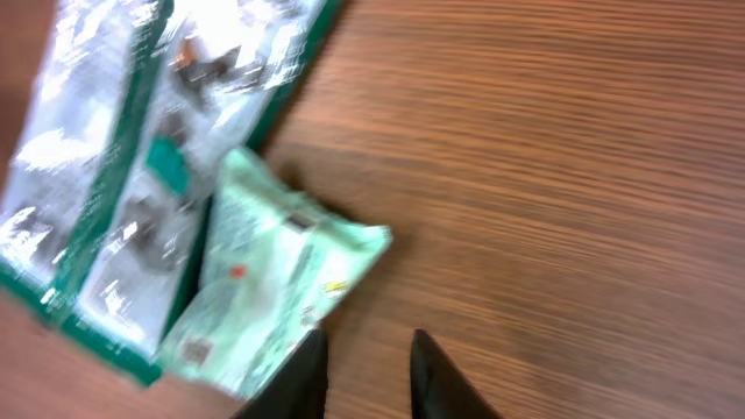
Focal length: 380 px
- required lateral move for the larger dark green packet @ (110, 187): left
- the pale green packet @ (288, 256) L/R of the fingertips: left
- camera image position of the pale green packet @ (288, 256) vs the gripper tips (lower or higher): higher
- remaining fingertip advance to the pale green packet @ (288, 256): 7.6 cm
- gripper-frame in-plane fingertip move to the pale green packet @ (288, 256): left by 3.7 cm / down by 2.0 cm
